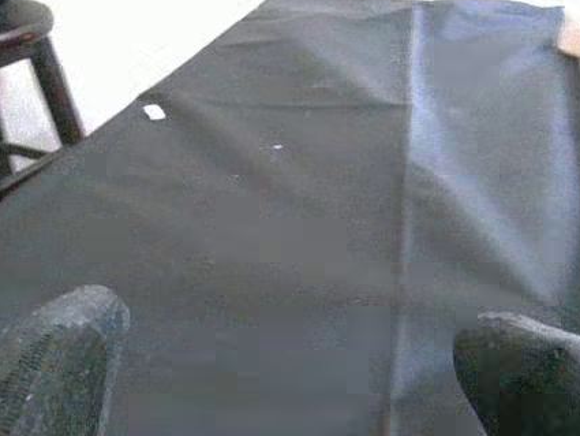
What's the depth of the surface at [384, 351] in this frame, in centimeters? Maybe 19.7 cm.
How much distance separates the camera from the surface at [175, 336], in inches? It's roughly 7.8 in from the lens.
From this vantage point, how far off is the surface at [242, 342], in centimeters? Roughly 19.8 cm.
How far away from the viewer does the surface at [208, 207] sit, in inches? The surface at [208, 207] sits about 10.8 in away.
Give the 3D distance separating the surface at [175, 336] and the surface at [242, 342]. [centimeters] Around 2.5 cm, point to point.
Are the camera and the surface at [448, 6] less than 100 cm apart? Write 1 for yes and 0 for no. 1
